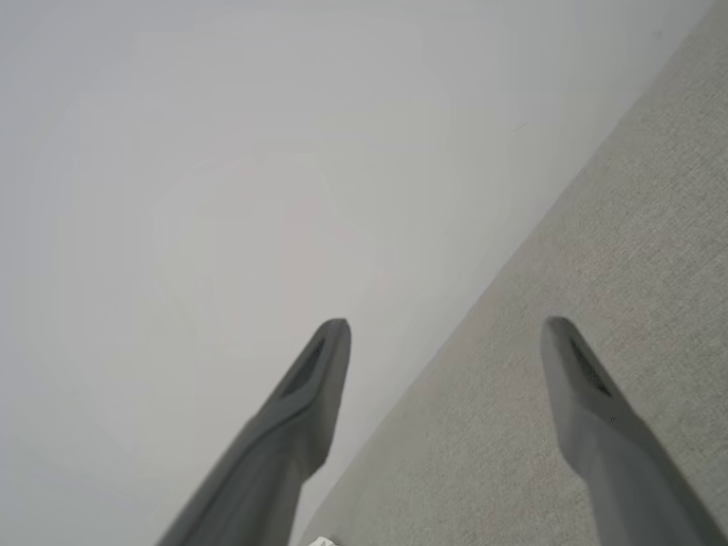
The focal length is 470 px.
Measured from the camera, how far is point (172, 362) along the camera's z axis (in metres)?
0.73

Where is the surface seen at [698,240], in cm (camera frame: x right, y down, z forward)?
(16.5, -1.5, 21.0)

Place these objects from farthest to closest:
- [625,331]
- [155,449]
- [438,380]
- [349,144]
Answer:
[155,449]
[349,144]
[438,380]
[625,331]

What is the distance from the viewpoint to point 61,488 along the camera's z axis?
3.078 ft

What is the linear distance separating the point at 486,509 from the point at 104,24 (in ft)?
1.90

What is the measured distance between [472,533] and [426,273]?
37.4 centimetres

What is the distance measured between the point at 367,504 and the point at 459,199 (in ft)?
1.16

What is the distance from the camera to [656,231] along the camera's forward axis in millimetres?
240

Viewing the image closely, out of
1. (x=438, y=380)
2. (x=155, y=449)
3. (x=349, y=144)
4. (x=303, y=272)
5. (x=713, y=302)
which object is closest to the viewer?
(x=713, y=302)

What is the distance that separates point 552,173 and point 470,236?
0.426 feet

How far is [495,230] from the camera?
0.58m

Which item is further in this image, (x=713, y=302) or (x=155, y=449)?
(x=155, y=449)

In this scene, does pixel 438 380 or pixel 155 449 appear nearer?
pixel 438 380

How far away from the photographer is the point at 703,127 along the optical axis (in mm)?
239

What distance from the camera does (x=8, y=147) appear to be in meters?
0.60

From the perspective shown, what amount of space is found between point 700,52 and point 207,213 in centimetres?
54.7

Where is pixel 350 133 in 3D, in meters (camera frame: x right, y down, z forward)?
(-0.015, -0.161, 0.541)

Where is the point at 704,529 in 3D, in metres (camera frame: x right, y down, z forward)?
(0.044, 0.034, 0.056)

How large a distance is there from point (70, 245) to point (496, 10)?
607 millimetres

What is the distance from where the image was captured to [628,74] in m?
0.46

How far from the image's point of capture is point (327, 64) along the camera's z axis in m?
0.50

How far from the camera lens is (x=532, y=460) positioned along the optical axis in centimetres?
26.6

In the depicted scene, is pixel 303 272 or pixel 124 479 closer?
pixel 303 272
